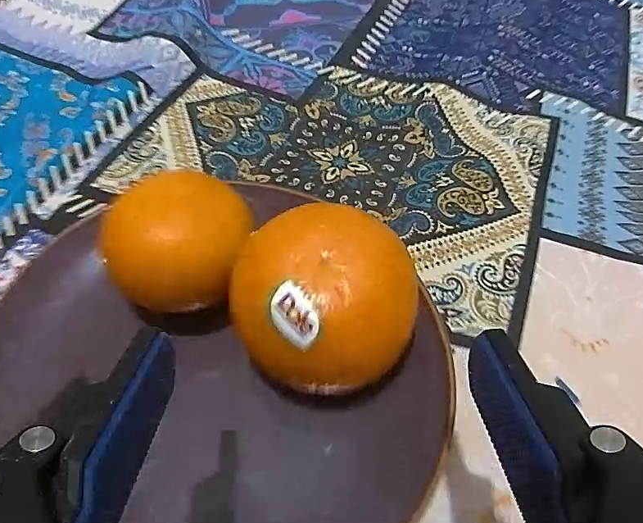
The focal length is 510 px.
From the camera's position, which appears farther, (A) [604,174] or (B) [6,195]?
(A) [604,174]

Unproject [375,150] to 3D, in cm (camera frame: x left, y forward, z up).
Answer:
(-3.2, 29.1, 6.5)

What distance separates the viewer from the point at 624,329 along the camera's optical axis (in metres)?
0.207

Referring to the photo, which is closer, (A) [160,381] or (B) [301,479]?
(A) [160,381]

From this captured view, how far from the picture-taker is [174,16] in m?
0.324

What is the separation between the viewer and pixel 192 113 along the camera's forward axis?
301mm

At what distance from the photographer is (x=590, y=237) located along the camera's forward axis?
0.805 feet

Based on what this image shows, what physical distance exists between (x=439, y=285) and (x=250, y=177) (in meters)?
0.120

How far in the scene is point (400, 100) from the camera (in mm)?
315

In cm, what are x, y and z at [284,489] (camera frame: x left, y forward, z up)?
(1.3, 16.7, -8.1)

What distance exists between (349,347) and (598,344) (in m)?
0.127

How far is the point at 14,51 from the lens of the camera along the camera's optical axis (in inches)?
12.70

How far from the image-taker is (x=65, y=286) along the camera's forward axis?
20.9 centimetres

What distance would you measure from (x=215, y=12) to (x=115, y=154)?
0.148 m

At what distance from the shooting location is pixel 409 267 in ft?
0.559

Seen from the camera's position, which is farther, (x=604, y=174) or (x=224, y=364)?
(x=604, y=174)

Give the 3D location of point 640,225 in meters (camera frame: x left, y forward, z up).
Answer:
(-0.185, 0.251, 0.017)

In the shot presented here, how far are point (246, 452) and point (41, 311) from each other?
110 mm

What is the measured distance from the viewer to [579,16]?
0.348 meters

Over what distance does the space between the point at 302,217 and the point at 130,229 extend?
67mm

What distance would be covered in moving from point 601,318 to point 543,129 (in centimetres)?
13.7

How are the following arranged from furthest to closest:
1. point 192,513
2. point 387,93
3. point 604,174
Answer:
point 387,93 → point 604,174 → point 192,513

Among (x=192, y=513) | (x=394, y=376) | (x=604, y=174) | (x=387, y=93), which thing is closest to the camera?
(x=192, y=513)
